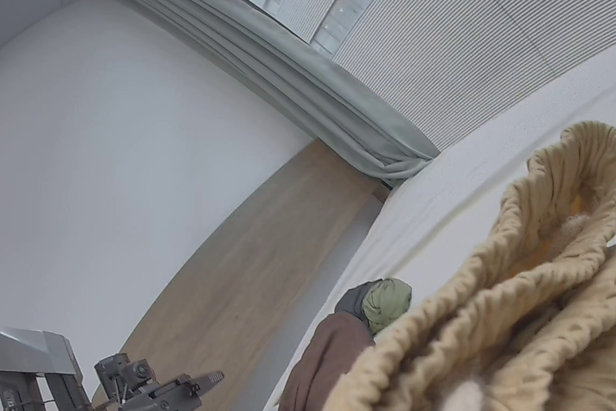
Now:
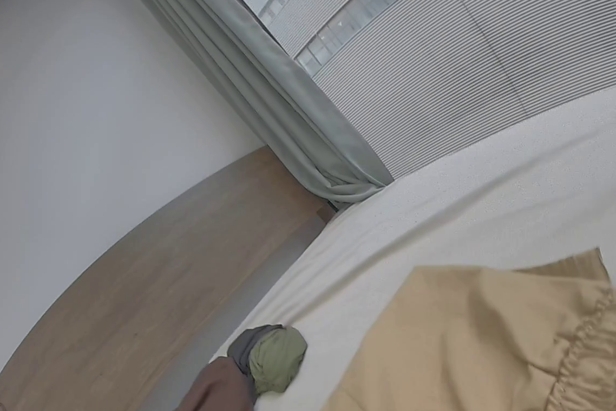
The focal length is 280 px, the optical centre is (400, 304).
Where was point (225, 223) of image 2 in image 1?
[297, 212]
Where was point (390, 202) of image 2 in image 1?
[447, 169]
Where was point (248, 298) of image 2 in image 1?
[330, 274]
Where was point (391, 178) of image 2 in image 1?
[437, 150]
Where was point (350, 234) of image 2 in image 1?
[416, 203]
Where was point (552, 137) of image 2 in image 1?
[581, 94]
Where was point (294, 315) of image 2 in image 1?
[389, 272]
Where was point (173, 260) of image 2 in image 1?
[259, 249]
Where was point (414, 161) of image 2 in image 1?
[452, 130]
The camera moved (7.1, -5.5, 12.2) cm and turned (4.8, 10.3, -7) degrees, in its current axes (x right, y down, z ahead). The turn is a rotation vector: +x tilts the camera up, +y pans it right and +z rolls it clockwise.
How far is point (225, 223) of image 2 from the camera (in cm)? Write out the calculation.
Same point in image 1: (297, 212)
Lens distortion: too large to triangulate
Depth by eye ≈ 90.8 cm
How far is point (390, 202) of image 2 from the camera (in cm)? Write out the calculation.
Same point in image 1: (447, 169)
Lens distortion: too large to triangulate
Depth by eye ≈ 83.9 cm
